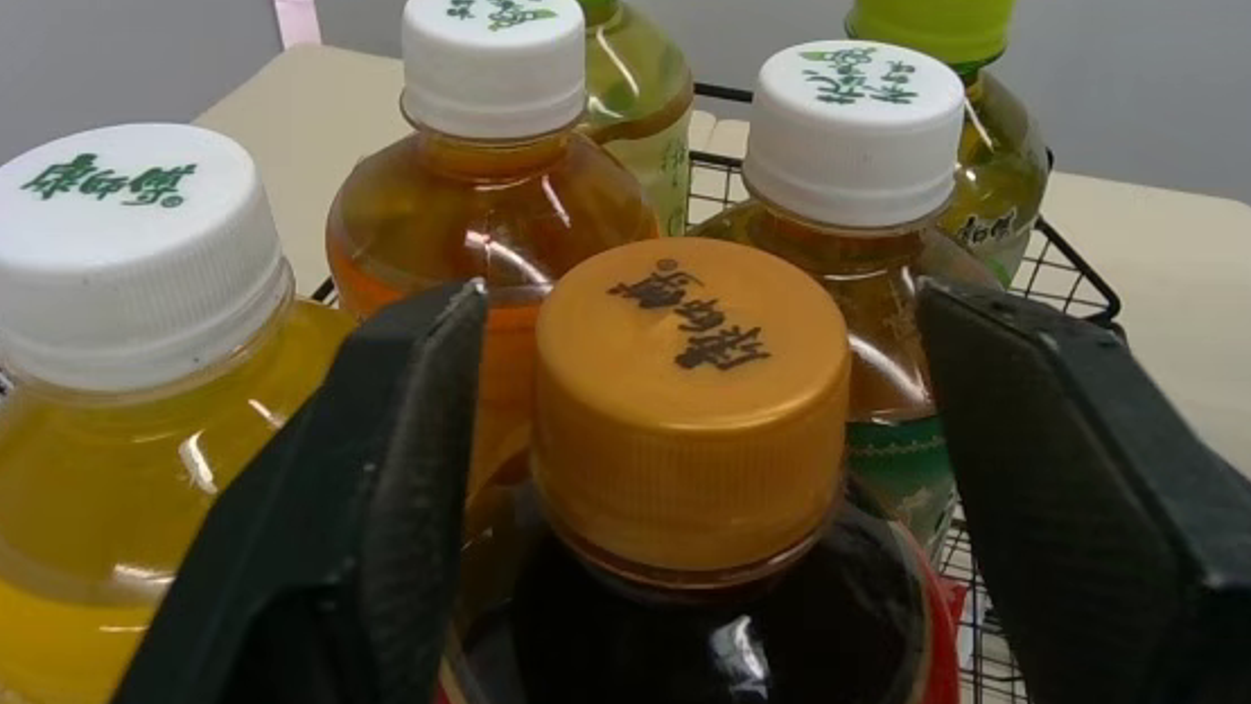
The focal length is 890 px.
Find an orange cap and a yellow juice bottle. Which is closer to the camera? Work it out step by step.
Orange cap: pixel (687, 398), depth ≈ 7.4 cm
Yellow juice bottle: pixel (116, 420), depth ≈ 10.3 cm
Compare the depths: 7.4 < 10.3
Closer to the camera: orange cap
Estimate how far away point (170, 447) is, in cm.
10.6
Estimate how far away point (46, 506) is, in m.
0.11
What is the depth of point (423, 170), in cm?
15.4
